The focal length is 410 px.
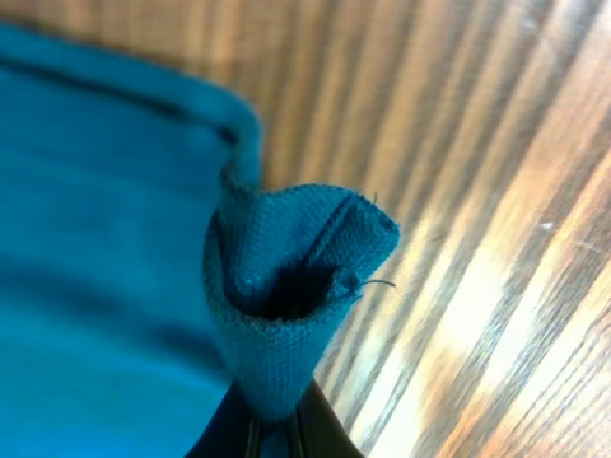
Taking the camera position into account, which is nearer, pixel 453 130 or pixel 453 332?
pixel 453 130

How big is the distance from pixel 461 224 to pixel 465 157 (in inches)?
0.69

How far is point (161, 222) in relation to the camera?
0.355 feet

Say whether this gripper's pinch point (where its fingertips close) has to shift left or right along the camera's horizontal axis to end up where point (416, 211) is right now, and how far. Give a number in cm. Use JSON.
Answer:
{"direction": "right", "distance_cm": 3.3}

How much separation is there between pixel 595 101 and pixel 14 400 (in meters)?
0.197

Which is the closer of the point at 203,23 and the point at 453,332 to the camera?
the point at 203,23

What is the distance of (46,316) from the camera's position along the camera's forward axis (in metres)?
0.124

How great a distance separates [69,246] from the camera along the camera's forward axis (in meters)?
0.112

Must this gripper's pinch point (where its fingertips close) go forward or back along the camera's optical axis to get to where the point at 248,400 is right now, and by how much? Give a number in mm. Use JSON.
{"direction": "back", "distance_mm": 26}

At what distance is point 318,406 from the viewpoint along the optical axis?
0.069 metres

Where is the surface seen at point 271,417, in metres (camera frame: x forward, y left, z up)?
(0.067, 0.006, -0.031)

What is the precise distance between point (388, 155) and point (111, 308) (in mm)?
92

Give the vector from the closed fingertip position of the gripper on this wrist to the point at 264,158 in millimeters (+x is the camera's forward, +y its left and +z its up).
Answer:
(5, 4, 52)

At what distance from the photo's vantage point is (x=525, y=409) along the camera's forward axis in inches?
5.30

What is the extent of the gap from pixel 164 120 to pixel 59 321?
76 millimetres

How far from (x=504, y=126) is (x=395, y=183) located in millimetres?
27

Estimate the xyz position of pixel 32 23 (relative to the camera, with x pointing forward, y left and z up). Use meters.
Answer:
(0.088, 0.061, 0.046)

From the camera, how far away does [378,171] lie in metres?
0.100

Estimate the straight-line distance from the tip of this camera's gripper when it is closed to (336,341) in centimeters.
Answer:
3.4

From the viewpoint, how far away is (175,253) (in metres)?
0.113

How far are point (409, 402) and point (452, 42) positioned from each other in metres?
0.107

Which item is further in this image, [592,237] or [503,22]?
[592,237]

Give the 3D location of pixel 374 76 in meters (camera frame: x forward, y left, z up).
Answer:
(0.090, -0.015, 0.033)

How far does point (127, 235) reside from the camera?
0.362 feet

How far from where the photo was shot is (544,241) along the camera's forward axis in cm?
10.7
